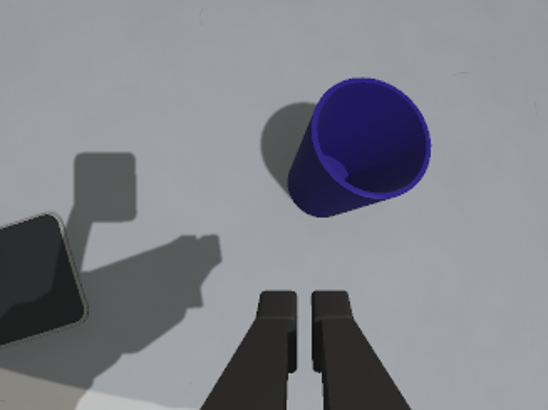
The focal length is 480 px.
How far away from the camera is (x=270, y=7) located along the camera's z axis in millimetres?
362

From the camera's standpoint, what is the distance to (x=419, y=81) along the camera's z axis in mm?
376

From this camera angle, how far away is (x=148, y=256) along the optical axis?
0.301 m

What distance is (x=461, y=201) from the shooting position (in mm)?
358

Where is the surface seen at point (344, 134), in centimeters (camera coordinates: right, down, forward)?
(4.6, -4.6, 30.8)

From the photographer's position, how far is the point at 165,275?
301 mm

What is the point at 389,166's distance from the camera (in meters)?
0.287

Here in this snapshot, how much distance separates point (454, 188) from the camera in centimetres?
35.9

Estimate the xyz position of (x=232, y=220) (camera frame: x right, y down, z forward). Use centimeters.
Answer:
(-2.8, 1.0, 31.8)

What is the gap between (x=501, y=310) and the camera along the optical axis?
0.343m
